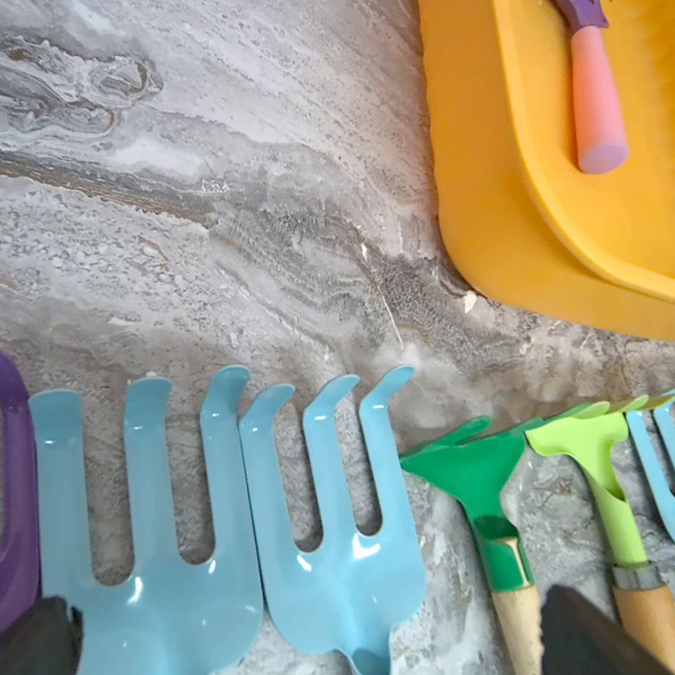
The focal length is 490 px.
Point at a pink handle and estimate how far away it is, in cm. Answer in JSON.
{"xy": [600, 125], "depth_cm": 28.5}
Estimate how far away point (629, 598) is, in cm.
21.6
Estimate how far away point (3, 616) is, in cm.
13.2
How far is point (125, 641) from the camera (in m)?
0.141
